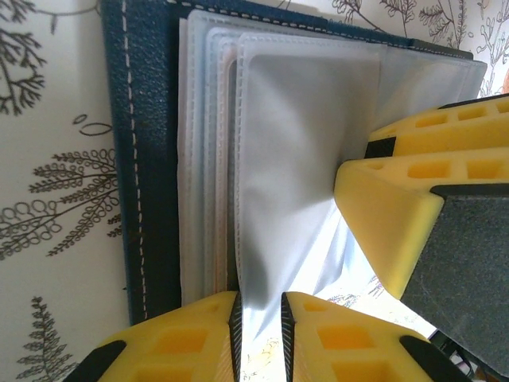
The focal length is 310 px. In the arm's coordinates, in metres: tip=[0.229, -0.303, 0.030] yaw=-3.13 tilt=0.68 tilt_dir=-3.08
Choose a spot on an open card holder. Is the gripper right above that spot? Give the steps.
Open card holder: pixel (146, 159)
Where the gripper would land: (254, 296)
Error right in the picture ≈ -0.023 m
Error up in the picture ≈ 0.049 m
Picture right, in the arm's axes = (cos(yaw), sin(yaw)) = (cos(-3.13), sin(-3.13)) = (-1.000, -0.012)
Picture up, in the arm's axes = (-sin(yaw), cos(yaw)) = (0.012, -1.000)
Move = error right * picture right + error up * picture up = -0.023 * (-1.000, -0.012) + 0.049 * (0.012, -1.000) = (0.024, -0.049) m
Target = tip + move = (0.229, -0.303) + (0.024, -0.049) = (0.253, -0.352) m
Length of the move = sqrt(0.024^2 + (-0.049)^2) = 0.055 m
Lined up (within 0.02 m)? 0.055 >= 0.02, so no
